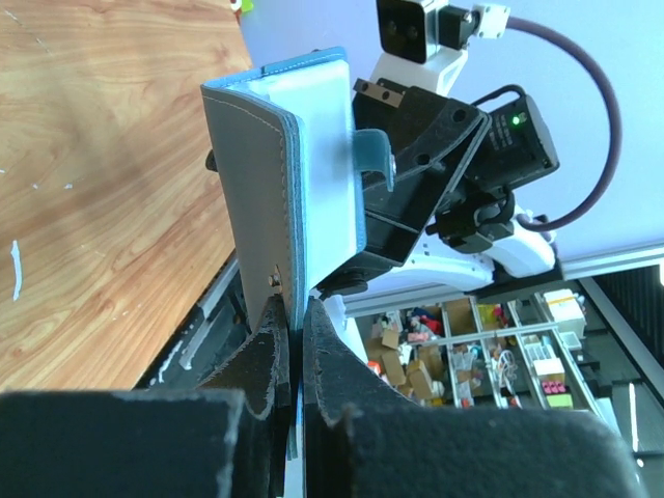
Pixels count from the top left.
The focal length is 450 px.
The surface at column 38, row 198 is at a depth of 25.8 centimeters.
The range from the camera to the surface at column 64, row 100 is 29.5 centimeters.
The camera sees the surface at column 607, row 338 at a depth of 466.9 centimeters.
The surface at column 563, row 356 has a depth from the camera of 443.0 centimeters.
